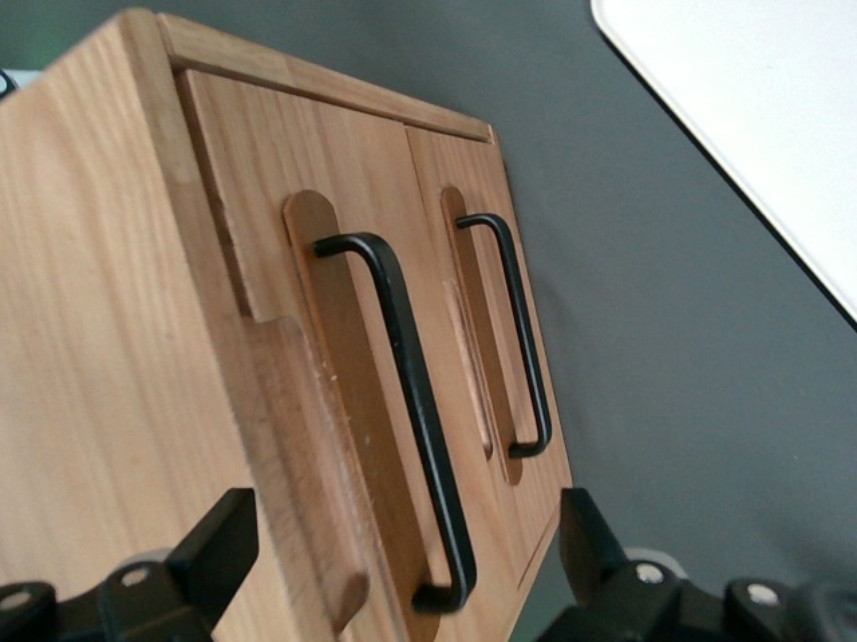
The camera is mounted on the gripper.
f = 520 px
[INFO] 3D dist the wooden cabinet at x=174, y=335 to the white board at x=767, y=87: 402 millimeters
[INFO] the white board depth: 353 millimeters
